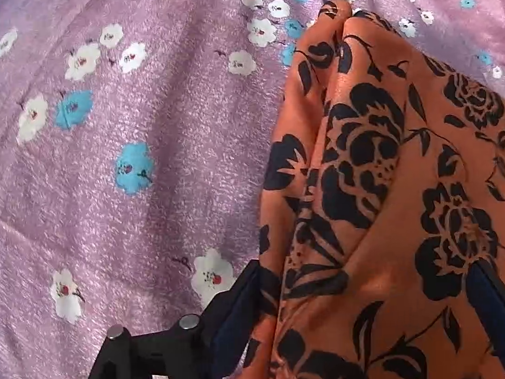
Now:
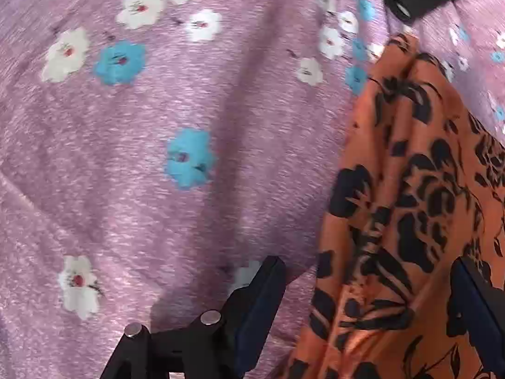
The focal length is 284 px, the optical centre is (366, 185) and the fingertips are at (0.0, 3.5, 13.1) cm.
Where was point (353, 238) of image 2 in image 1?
[292, 208]
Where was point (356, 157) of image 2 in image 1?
[285, 127]
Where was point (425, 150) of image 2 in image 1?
[345, 99]
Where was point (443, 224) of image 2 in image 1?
[378, 171]
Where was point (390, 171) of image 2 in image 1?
[321, 131]
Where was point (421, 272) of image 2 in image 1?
[353, 228]
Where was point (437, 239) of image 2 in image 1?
[370, 188]
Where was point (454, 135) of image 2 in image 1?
[400, 79]
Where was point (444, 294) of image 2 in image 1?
[403, 250]
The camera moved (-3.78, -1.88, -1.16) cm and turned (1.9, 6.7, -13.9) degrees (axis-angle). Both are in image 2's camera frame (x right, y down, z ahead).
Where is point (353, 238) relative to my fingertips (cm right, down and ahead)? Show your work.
In image 1: (292, 208)
Lens distortion: small
Corrected for the turn = (292, 208) rotated by (-1.9, -6.7, 13.9) degrees = (251, 195)
Shift in x = 251 - 353 = -102 px
Pixels from centre = 251 - 366 = -115 px
Depth = (focal length * move right - pixels from centre * move ahead) / shift = (284 * (-3.78) - (-115) * (-1.16)) / (-102) = (-1073.52 - 133.4) / (-102) = -1206.92 / (-102) = 11.8 cm
Right of the camera = (x - centre x) * depth / focal length = (353 - 366) * 11.8 / 284 = -0.5 cm
Down from the camera = (y - centre y) * depth / focal length = (238 - 185) * 11.8 / 284 = 2.2 cm
Offset = (right, down, depth) - fingertips = (-0.5, 2.2, 11.8) - (0.0, 3.5, 13.1) = (-0.5, -1.3, -1.3) cm
Between the fingers? maybe
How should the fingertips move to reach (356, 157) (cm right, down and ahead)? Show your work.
In image 1: (285, 127)
Lens distortion: small
Corrected for the turn = (285, 127) rotated by (-1.9, -6.7, 13.9) degrees = (265, 112)
Shift in x = 265 - 356 = -91 px
Pixels from centre = 265 - 366 = -101 px
Depth = (focal length * move right - pixels from centre * move ahead) / shift = (284 * (-3.78) - (-101) * (-1.16)) / (-91) = (-1073.52 - 117.16) / (-91) = -1190.68 / (-91) = 13.1 cm
Right of the camera = (x - centre x) * depth / focal length = (356 - 366) * 13.1 / 284 = -0.5 cm
Down from the camera = (y - centre y) * depth / focal length = (157 - 185) * 13.1 / 284 = -1.3 cm
Offset = (right, down, depth) - fingertips = (-0.5, -1.3, 13.1) - (0.0, 3.5, 13.1) = (-0.5, -4.8, 0.0) cm
Between the fingers? no
